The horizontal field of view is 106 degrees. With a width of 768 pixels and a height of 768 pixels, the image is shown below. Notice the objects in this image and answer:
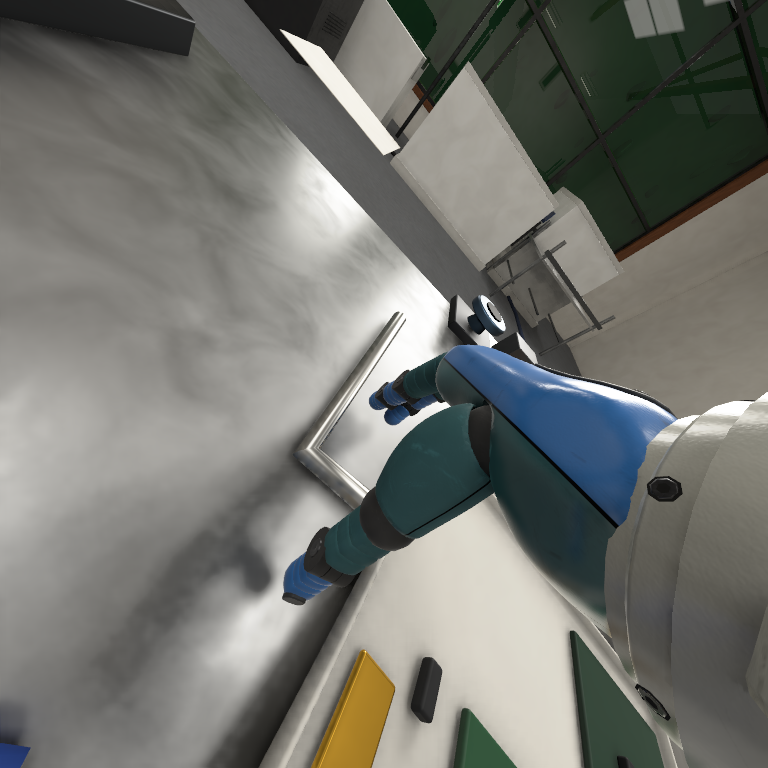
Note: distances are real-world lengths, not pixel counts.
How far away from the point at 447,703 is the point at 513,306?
5.530 m

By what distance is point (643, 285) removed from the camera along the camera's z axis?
6.430 meters

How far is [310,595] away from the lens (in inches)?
4.71

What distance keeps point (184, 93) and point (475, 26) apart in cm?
617.0

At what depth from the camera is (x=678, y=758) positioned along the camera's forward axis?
0.317m

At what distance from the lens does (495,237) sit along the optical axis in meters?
4.254

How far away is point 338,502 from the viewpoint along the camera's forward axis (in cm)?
18.0

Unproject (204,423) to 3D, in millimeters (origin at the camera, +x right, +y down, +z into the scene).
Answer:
(-93, 20, 149)

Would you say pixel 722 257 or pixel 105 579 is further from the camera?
pixel 722 257

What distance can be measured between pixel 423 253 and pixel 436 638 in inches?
134.57

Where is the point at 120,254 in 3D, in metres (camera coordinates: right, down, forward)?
(-0.145, -0.071, 0.159)

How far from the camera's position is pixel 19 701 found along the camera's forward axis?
0.274 feet

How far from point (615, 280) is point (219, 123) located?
8452 mm

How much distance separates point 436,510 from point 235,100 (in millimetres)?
448

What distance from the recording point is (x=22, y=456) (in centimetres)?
10.4

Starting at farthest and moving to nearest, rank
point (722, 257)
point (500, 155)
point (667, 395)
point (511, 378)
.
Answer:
1. point (722, 257)
2. point (667, 395)
3. point (500, 155)
4. point (511, 378)

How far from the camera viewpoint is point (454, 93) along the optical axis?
11.044ft

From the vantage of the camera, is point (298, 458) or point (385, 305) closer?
point (298, 458)

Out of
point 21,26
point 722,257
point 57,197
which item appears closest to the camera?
point 57,197

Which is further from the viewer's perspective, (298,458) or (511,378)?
(298,458)

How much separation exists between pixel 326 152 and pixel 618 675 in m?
3.422

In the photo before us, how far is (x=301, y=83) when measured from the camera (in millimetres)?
2995

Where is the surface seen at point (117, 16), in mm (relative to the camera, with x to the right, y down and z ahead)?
(-202, -278, 219)
